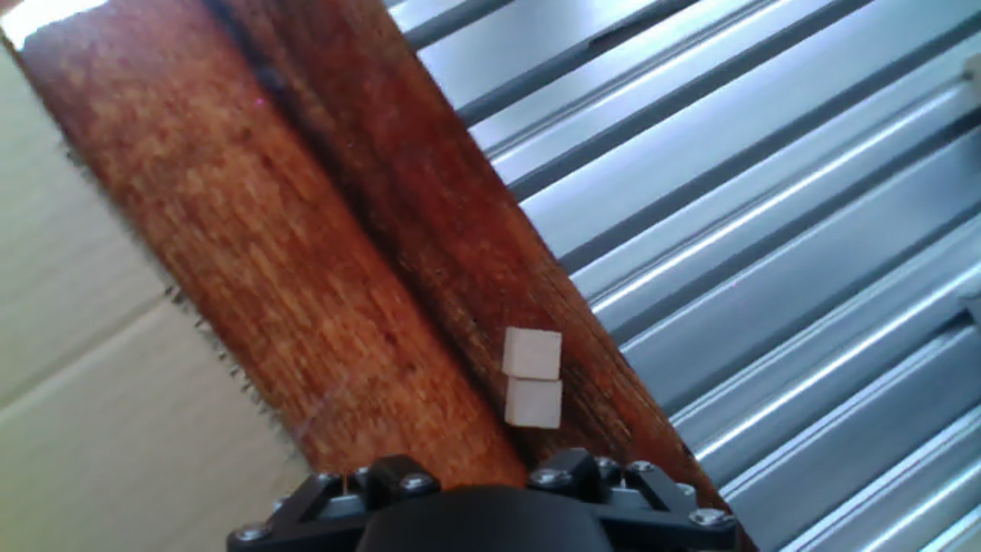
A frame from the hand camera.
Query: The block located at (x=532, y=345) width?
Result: 2.3 cm
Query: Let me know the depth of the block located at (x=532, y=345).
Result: 28.2 cm
